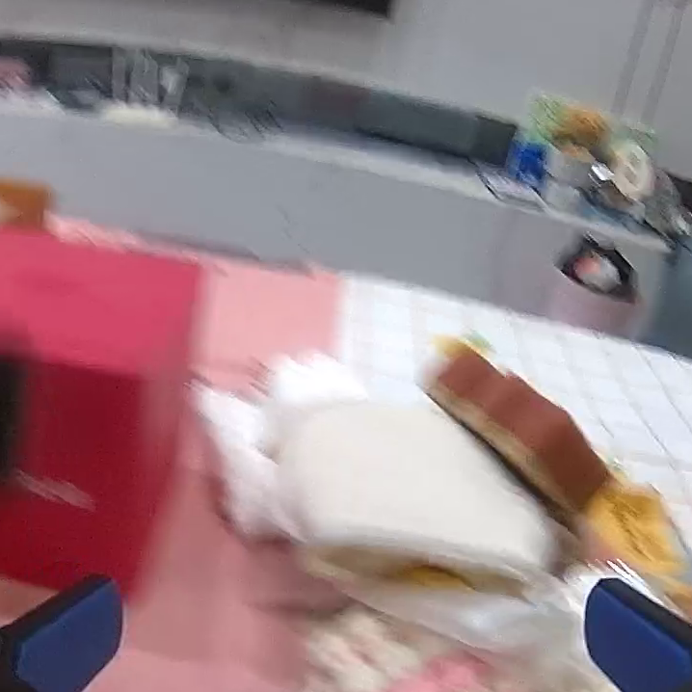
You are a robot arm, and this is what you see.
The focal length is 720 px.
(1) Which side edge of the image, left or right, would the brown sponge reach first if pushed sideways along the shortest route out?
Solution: Right
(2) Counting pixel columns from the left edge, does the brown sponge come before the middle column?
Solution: No
